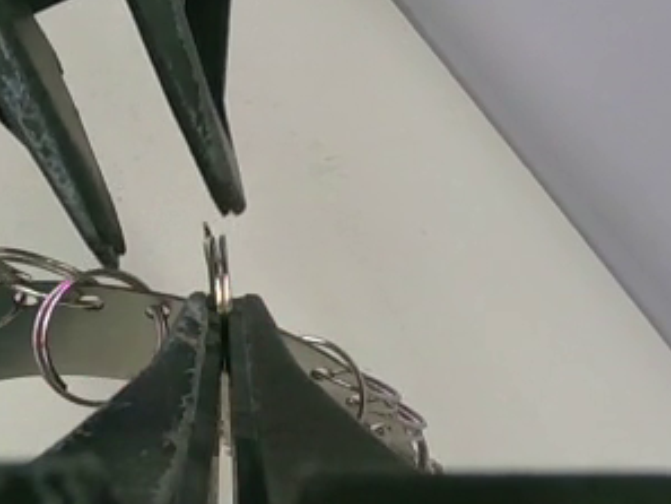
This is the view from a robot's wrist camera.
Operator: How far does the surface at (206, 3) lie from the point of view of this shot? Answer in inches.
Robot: 7.5 in
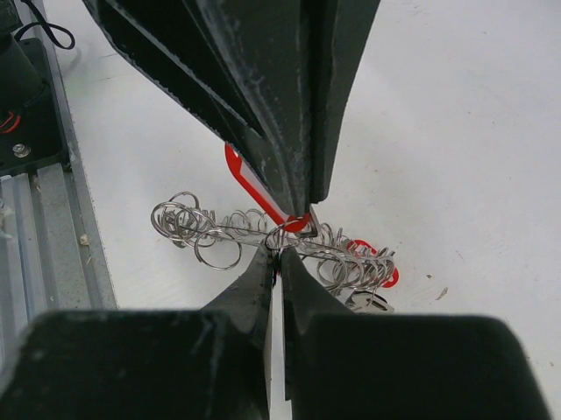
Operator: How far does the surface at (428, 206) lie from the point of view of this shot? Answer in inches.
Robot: 12.3 in
